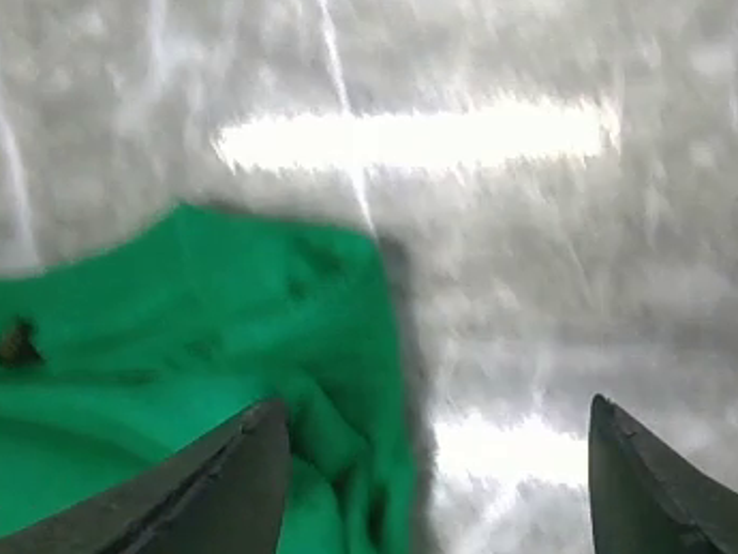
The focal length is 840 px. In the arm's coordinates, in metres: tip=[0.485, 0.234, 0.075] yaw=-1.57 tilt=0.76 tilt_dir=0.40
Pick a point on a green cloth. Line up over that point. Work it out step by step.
Green cloth: pixel (163, 332)
Where the gripper would land: (526, 351)
Gap right in the picture ~ -0.100 m
Gap up in the picture ~ -0.001 m
Picture right, in the arm's axes = (cos(yaw), sin(yaw)) = (cos(-1.57), sin(-1.57)) = (0.001, -1.000)
Picture up, in the arm's axes = (-sin(yaw), cos(yaw)) = (1.000, 0.001)
Move = gap right * picture right + gap up * picture up = -0.100 * (0.001, -1.000) + (-0.001) * (1.000, 0.001) = (-0.001, 0.100) m
Goal = tip + move = (0.485, 0.234) + (-0.001, 0.100) = (0.484, 0.334) m
Distance to move = sqrt((-0.001)**2 + 0.100**2) = 0.100 m
Lined up to begin with (within 0.02 m)? 0.100 >= 0.02, so no
